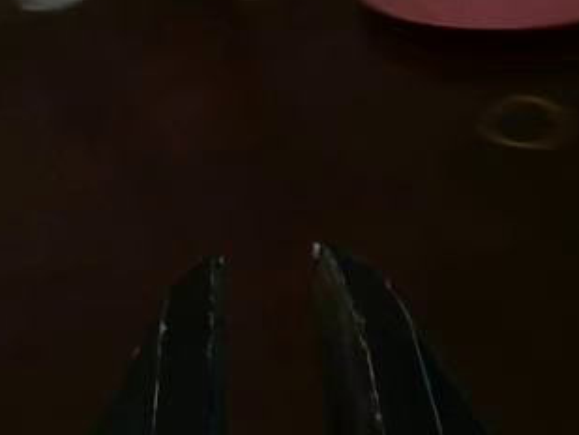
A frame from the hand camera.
Need depth of pixel 310,113 from the camera. 415 millimetres
Please report the distance between the lens and pixel 152,83. 472 millimetres
depth check: pixel 300,164 vs pixel 379,428, which is farther pixel 300,164
How much is the distance from pixel 379,428 to pixel 171,77? 421 millimetres
